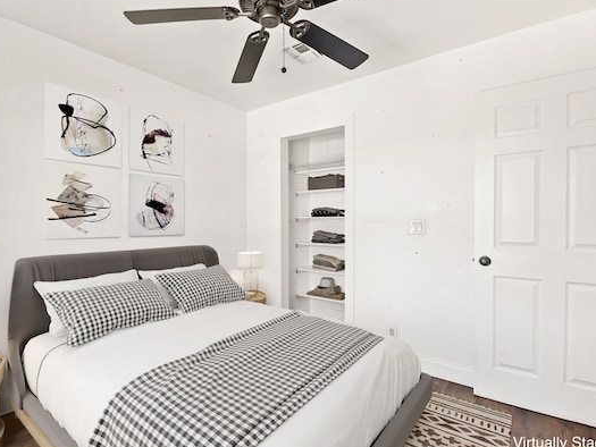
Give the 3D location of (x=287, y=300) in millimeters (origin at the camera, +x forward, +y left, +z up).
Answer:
(3765, 128, -879)

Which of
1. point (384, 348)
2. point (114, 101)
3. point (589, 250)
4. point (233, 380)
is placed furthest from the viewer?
point (114, 101)

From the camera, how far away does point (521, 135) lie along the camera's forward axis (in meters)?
2.40

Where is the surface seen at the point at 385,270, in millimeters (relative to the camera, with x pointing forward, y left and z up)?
(2996, -770, -421)

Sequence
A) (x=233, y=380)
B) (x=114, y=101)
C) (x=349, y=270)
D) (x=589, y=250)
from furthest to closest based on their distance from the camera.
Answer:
(x=349, y=270), (x=114, y=101), (x=589, y=250), (x=233, y=380)

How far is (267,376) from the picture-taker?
1406mm

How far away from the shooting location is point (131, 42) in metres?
2.36

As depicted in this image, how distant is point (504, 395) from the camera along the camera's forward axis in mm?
2426

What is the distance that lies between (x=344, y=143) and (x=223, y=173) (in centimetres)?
135

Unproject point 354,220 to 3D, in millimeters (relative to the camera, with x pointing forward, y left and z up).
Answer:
(3160, -527, 26)

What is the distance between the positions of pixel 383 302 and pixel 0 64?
336 centimetres

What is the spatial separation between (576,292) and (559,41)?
1.66m

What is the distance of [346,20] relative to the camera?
221 centimetres

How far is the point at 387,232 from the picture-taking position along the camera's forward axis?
2984 mm

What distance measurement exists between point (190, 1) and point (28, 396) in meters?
2.50

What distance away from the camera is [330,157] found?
3.83 m

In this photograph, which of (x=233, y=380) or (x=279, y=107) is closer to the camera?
(x=233, y=380)

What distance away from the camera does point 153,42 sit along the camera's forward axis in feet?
7.76

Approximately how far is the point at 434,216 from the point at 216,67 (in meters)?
2.21

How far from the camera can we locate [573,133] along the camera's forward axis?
7.34ft

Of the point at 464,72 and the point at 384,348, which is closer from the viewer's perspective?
the point at 384,348

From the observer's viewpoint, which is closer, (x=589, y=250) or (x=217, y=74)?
(x=589, y=250)

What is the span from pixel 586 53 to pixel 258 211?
2.97 metres
